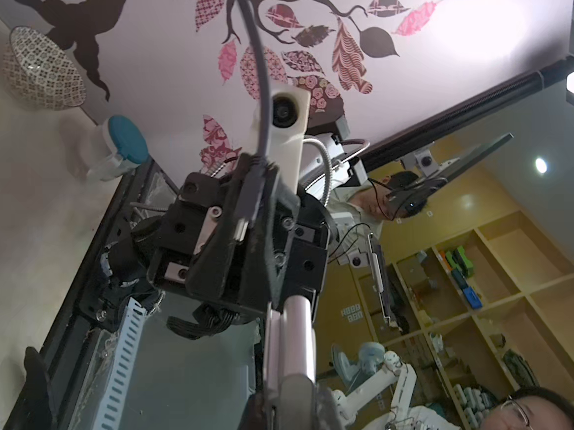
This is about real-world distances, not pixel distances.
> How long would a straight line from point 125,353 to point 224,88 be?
0.503 m
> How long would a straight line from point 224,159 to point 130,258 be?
0.358 m
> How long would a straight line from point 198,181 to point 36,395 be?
0.315 m
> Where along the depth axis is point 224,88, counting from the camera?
0.698 m
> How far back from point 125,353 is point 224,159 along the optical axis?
0.298 m
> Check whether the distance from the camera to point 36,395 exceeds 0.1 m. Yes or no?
Yes
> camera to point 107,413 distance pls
0.424 m
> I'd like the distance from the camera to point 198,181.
0.206 m
